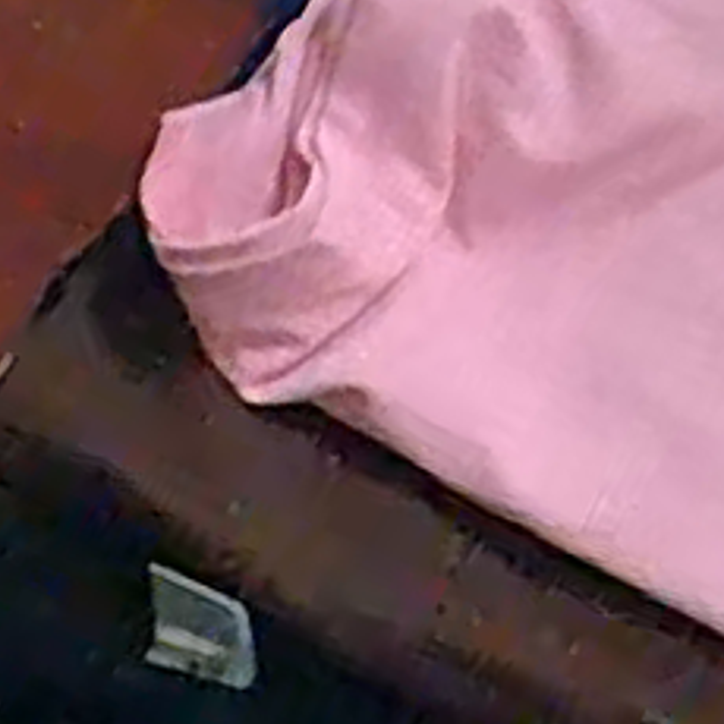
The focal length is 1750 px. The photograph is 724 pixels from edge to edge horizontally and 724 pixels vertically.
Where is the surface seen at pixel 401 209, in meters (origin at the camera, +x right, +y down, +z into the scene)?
(0.010, -0.039, 0.455)

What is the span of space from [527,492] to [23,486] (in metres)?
0.127

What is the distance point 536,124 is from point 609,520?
0.365 ft

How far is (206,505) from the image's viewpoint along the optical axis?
452 mm

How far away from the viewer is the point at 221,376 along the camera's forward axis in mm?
454

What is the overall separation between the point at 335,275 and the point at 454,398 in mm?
45

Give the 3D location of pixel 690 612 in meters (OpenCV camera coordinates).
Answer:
(0.080, 0.061, 0.428)

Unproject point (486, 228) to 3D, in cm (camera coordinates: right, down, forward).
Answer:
(3.4, -3.6, 47.8)

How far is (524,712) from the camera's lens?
1.405 feet

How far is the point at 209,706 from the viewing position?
0.442 m

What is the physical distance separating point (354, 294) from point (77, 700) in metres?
0.118

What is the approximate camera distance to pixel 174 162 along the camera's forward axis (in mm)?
463

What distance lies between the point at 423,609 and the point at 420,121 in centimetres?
12.9

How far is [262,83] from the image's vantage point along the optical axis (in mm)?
471

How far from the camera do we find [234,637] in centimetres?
44.2

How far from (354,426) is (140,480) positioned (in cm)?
5.5

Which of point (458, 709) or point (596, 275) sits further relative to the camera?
point (596, 275)

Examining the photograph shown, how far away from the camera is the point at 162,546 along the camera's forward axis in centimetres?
45.1

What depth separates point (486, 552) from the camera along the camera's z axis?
441 millimetres
